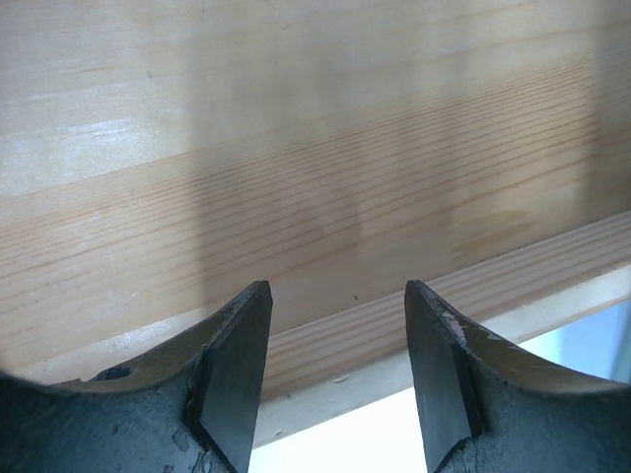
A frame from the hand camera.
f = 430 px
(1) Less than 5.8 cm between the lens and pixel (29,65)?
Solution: No
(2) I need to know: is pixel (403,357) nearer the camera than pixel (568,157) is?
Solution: Yes
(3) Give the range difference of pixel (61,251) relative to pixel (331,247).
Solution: About -3 cm
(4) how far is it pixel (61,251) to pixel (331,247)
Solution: About 10 cm
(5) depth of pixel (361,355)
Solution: About 16 cm
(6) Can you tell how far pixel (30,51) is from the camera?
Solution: About 14 cm
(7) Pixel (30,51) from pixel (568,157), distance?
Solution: About 23 cm
